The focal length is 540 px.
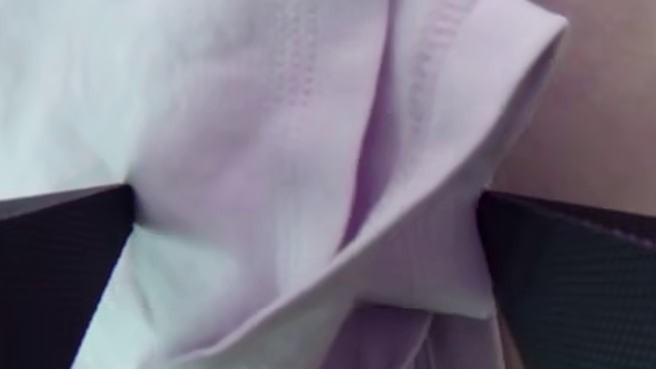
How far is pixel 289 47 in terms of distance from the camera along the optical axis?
0.084 m

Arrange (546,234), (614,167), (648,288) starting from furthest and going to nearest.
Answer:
(614,167)
(546,234)
(648,288)

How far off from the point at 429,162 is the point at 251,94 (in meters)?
0.031

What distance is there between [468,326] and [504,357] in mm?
16

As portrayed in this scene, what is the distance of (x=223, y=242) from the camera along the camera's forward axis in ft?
0.319

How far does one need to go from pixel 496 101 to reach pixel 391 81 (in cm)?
1.6

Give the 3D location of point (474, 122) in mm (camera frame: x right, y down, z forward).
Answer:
(22, -9, 77)

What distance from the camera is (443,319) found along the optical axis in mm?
109

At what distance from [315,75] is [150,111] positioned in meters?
0.033

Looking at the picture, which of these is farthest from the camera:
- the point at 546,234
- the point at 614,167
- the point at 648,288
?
the point at 614,167

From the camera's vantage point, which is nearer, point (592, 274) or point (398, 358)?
point (592, 274)

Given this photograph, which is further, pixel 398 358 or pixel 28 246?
pixel 398 358

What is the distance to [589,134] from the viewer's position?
103mm

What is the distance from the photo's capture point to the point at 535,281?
3.35 inches

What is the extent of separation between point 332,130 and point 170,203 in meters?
0.036

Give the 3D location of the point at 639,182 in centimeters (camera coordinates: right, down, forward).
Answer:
(6.5, 0.3, 10.0)

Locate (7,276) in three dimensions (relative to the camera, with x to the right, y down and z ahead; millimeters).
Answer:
(-44, 15, 65)

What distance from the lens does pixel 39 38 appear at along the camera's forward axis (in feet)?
0.368

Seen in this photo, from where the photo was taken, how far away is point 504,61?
74 millimetres

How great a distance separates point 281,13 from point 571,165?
6.9 centimetres

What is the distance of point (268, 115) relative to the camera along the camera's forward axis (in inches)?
3.46

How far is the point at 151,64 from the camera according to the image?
0.093 metres
